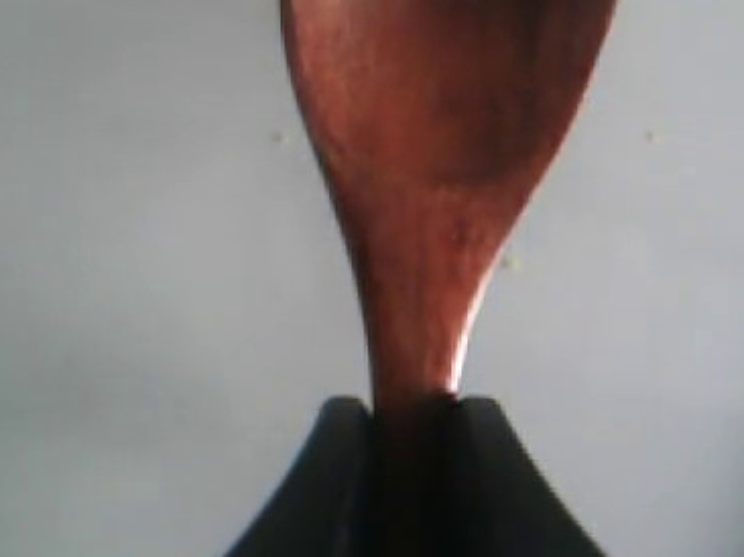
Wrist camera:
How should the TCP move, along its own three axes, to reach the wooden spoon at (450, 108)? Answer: 0.004m to the right / 0.045m up / 0.003m back
